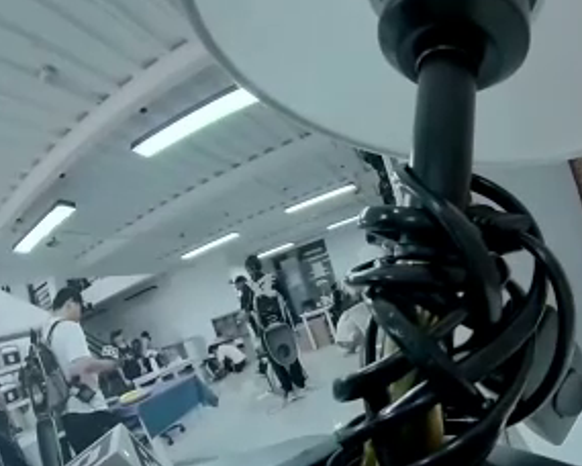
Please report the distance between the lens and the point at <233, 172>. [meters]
4.2
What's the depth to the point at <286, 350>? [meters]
3.3
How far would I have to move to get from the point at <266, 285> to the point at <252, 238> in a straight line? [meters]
1.5
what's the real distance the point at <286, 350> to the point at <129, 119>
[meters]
2.6
